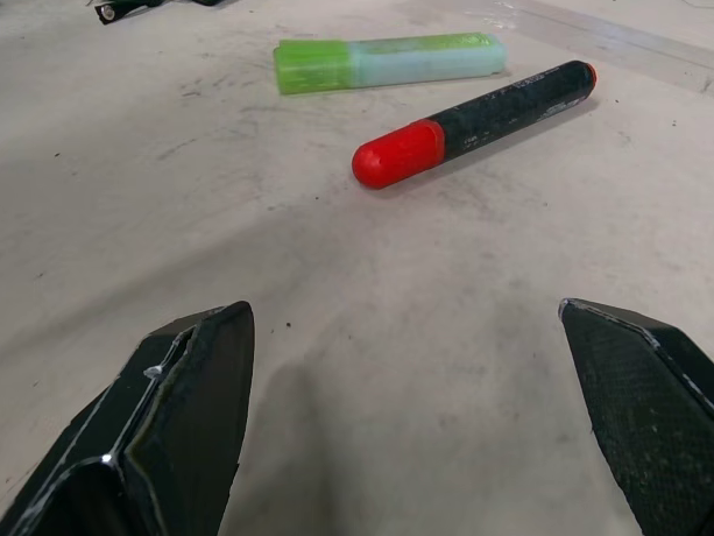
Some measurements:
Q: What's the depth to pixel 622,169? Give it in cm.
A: 16.0 cm
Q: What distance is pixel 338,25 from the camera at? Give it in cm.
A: 24.3 cm
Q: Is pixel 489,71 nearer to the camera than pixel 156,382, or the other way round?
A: pixel 156,382
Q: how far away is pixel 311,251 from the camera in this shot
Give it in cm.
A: 13.7 cm
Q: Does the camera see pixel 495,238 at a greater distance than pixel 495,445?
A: yes
